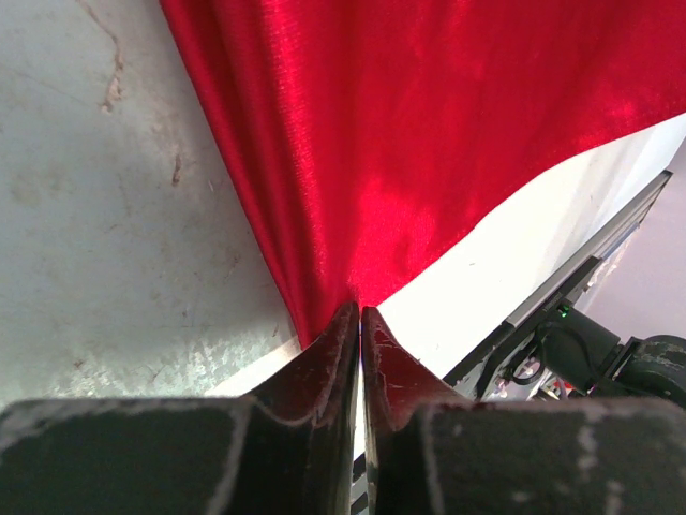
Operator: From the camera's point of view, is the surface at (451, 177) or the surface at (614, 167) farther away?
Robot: surface at (614, 167)
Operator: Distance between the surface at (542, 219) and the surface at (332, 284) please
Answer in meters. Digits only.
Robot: 0.189
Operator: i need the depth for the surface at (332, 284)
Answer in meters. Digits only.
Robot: 0.128
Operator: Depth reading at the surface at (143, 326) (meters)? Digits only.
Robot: 0.096
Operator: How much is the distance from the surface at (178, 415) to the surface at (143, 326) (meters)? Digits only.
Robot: 0.069
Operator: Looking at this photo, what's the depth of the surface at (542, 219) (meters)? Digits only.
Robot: 0.270
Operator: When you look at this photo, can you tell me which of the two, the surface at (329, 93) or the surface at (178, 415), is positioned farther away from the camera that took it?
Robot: surface at (329, 93)
